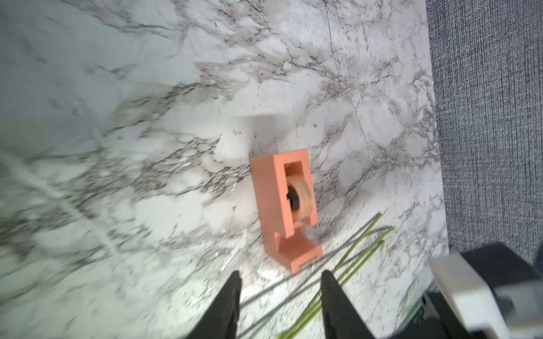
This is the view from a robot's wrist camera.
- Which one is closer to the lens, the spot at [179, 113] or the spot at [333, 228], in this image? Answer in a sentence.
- The spot at [179, 113] is closest.
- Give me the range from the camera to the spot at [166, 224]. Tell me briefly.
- Roughly 17.5 cm from the viewpoint.
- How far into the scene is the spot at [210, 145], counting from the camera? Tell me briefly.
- Roughly 19.6 cm.
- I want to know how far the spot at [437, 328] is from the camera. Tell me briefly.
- Close to 15.1 cm.
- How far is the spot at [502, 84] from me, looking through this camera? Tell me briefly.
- 45.5 cm, roughly.
